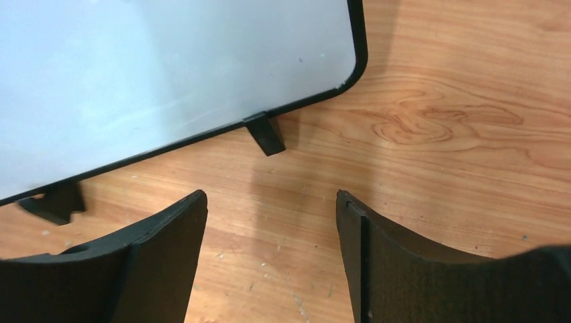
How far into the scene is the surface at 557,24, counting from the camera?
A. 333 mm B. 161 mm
B. 161 mm
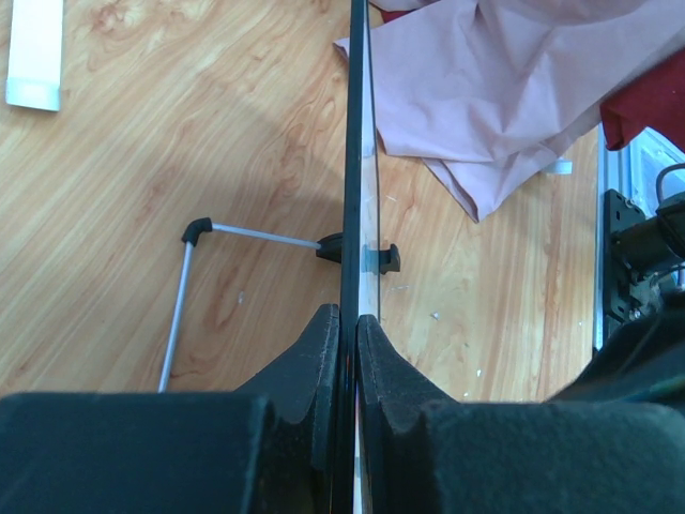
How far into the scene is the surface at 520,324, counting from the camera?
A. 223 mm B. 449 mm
B. 449 mm
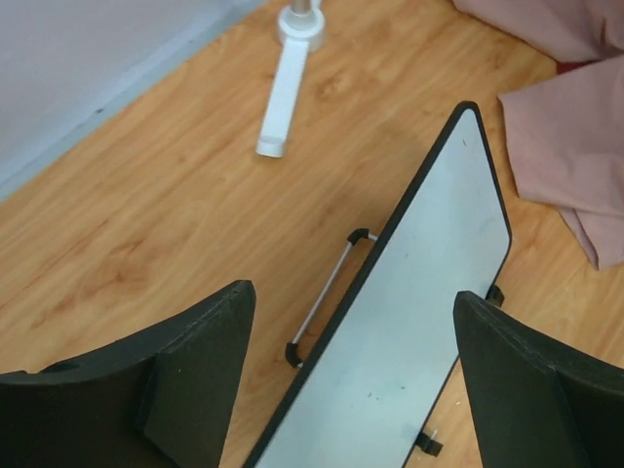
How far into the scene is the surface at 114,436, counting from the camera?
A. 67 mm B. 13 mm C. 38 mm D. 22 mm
A. 67 mm
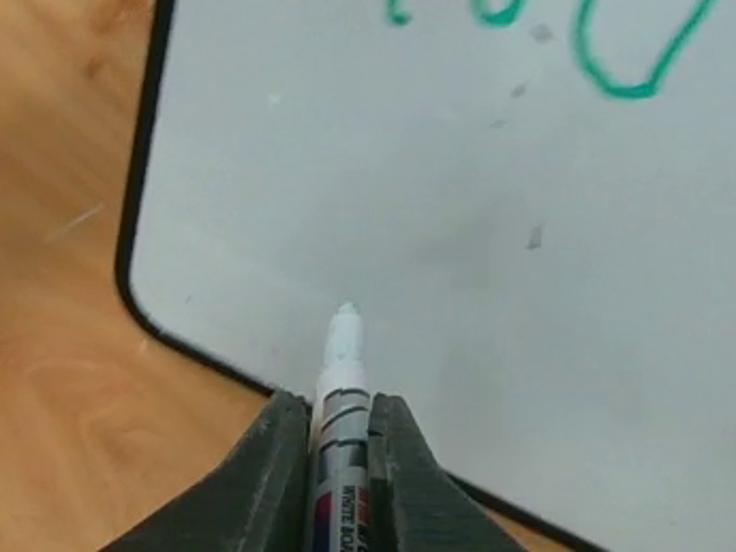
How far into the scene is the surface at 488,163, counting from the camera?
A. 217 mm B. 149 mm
A. 217 mm
